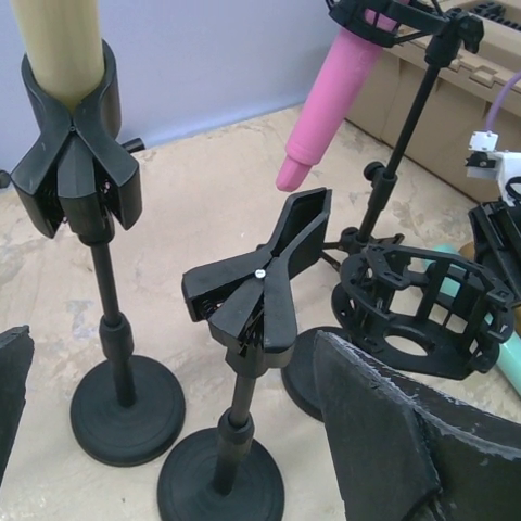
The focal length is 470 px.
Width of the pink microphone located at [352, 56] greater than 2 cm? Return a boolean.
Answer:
True
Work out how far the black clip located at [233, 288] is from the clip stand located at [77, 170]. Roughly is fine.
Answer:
Around 8 cm.
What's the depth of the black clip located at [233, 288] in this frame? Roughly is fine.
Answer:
Around 19 cm.
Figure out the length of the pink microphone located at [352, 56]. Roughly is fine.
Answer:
Around 13 cm.
